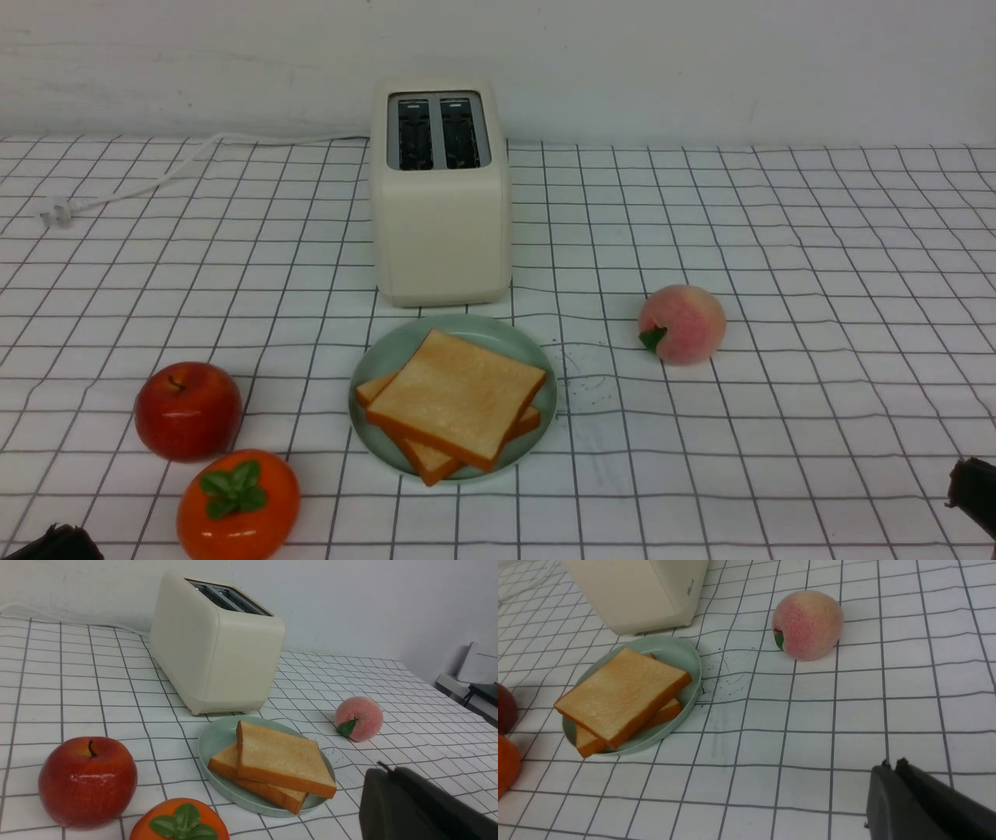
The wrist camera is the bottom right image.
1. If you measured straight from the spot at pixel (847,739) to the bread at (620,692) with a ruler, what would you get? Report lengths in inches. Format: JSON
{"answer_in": 10}
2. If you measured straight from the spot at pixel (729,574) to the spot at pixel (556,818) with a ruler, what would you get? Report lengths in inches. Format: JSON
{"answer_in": 17}
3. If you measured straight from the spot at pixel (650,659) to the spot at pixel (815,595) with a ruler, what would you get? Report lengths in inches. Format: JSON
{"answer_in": 8}
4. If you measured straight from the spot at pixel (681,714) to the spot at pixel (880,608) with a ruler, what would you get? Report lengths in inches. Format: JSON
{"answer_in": 11}
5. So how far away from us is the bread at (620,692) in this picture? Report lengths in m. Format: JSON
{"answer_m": 0.40}
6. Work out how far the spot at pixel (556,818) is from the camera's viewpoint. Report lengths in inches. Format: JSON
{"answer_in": 15}
